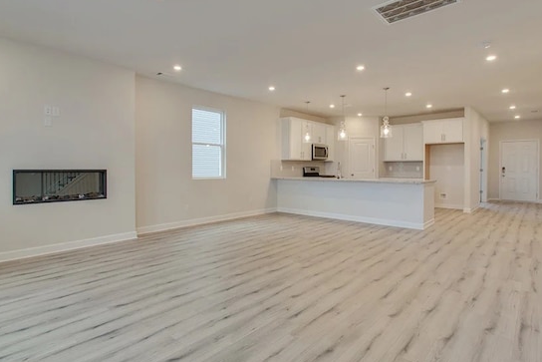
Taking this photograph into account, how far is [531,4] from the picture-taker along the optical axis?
2.98 meters

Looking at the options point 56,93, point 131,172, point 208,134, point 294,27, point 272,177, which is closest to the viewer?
point 294,27

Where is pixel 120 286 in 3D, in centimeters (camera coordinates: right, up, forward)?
(-147, -102, 299)

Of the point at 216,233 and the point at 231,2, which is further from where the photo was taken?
the point at 216,233

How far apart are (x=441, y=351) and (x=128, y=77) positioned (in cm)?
514

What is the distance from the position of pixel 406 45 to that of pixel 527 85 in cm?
354

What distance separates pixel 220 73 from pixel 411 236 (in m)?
4.13

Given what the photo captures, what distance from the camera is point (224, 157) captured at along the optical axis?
6690 mm

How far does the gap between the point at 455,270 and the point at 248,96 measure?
16.3ft

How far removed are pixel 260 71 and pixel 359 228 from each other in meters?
3.29

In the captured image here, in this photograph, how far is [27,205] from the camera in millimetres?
3923

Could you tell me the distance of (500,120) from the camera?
1024cm

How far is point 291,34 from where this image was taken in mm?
3608

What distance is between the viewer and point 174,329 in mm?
2229

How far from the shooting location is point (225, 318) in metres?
2.40

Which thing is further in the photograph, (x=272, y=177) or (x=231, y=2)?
(x=272, y=177)

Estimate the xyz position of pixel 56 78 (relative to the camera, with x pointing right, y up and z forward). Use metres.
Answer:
(-2.93, 1.40, 4.10)

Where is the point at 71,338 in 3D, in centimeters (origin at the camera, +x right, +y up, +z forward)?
(-136, -107, 210)

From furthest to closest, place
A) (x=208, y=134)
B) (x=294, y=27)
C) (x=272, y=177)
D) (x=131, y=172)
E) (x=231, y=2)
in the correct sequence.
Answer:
1. (x=272, y=177)
2. (x=208, y=134)
3. (x=131, y=172)
4. (x=294, y=27)
5. (x=231, y=2)

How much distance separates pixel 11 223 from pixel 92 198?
0.96 m

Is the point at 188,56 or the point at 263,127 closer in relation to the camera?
the point at 188,56

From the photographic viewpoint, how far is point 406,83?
18.7 ft

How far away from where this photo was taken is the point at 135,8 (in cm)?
301
